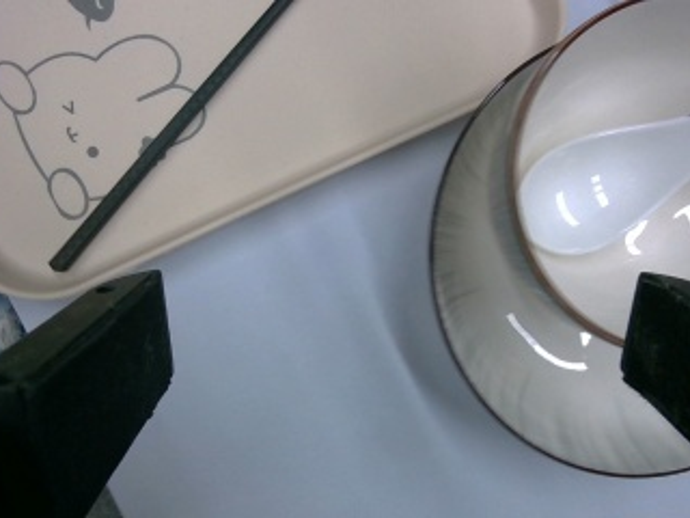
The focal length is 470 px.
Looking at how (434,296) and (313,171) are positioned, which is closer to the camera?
(434,296)

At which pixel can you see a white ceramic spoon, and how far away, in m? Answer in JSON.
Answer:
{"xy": [643, 160], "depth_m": 0.171}

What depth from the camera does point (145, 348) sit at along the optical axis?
3.22 inches

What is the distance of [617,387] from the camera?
207 millimetres

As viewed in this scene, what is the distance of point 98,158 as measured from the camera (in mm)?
194

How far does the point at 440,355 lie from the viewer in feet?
0.686

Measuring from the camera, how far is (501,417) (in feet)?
0.592

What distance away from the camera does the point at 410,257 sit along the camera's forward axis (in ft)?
0.680

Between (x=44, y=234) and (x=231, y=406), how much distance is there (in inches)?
4.13

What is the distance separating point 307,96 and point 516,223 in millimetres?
107

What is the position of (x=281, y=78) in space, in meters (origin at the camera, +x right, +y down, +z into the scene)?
(-0.027, -0.076, 0.199)

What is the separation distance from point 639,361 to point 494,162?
10.3 cm

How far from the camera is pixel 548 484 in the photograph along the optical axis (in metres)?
0.215

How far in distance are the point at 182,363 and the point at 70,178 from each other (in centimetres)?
8.9

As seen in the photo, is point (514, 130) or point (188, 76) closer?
point (514, 130)

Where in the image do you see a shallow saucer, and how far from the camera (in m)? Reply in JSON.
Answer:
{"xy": [503, 367], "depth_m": 0.190}

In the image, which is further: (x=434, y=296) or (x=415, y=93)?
(x=415, y=93)

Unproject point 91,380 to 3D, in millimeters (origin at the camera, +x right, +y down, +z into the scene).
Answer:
(-36, 17, 67)

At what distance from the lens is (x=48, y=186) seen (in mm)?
193
